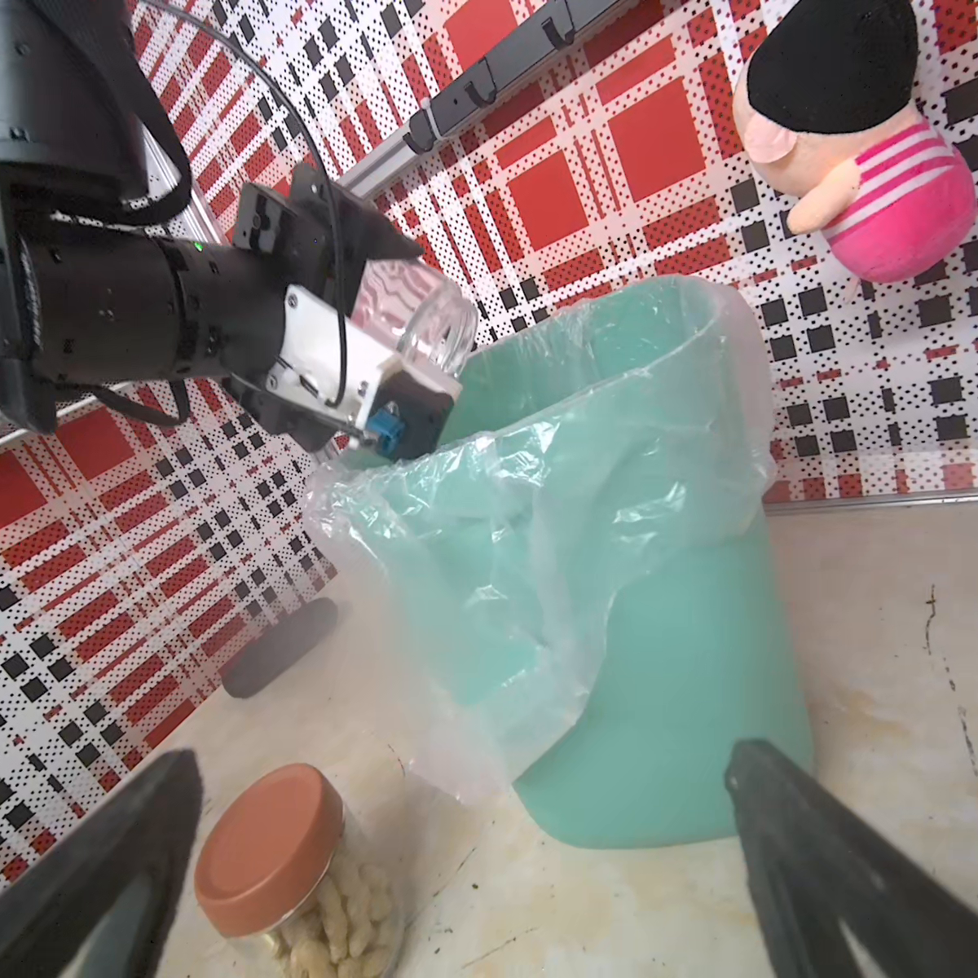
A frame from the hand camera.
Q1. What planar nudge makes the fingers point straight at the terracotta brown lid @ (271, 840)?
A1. 0.105m to the left / 0.211m down.

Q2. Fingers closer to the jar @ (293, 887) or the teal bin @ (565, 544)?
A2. The teal bin.

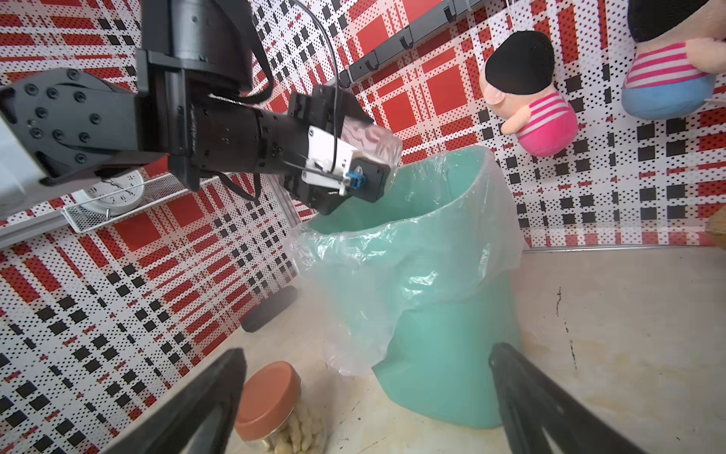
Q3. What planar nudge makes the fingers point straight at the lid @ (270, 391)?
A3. 0.117m to the left / 0.221m down.

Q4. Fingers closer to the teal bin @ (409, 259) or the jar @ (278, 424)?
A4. The teal bin.

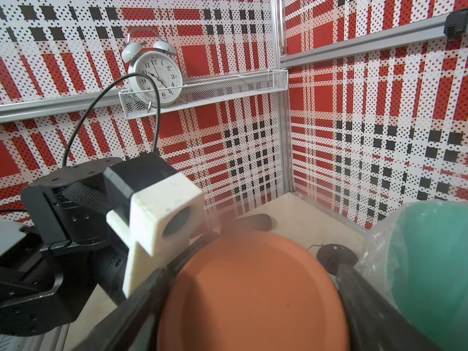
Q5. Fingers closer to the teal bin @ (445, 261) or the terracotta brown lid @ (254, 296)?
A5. The terracotta brown lid.

